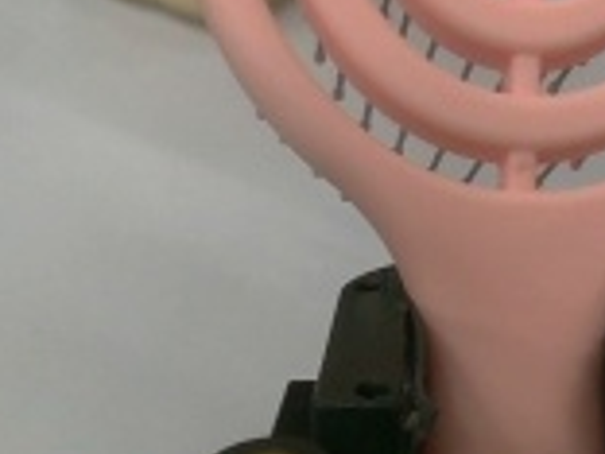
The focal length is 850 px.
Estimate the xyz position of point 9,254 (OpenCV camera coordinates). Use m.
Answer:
(-0.073, 0.007, 0.225)

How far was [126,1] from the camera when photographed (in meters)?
0.286

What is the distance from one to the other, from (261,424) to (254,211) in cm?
6.1

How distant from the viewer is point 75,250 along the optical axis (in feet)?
0.733

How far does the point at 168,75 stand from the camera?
0.860ft

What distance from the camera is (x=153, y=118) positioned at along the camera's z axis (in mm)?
251

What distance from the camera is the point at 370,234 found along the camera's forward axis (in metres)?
0.216

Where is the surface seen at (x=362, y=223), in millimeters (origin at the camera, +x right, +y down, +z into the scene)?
(16, -1, 218)

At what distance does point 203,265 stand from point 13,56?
0.343 feet

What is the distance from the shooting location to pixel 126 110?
10.02 inches

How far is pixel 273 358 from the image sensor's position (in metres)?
0.196

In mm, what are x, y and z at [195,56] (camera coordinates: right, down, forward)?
(-31, -51, 266)

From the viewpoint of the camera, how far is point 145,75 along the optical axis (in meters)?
0.263

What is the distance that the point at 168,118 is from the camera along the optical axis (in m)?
0.250
